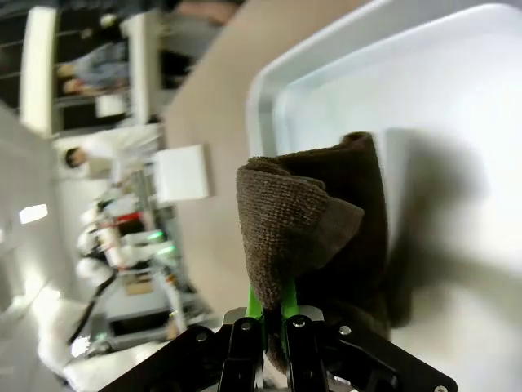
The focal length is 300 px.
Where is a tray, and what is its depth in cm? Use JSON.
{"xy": [457, 82], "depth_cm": 13.4}
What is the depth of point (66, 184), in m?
4.448
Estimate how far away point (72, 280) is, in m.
4.571
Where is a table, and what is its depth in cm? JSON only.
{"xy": [213, 114], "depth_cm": 50.7}
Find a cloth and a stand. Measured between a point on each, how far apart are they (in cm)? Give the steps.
Cloth: pixel (310, 221), depth ≈ 12.0 cm
Stand: pixel (181, 173), depth ≈ 59.1 cm
Gap in the image plane ≈ 19.3 cm
Depth gap = 59.1 - 12.0 = 47.1 cm
Distance = √(gap in the image plane² + depth gap²) = √(19.3² + 47.1²) = 50.9 cm
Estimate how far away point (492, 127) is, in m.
0.121
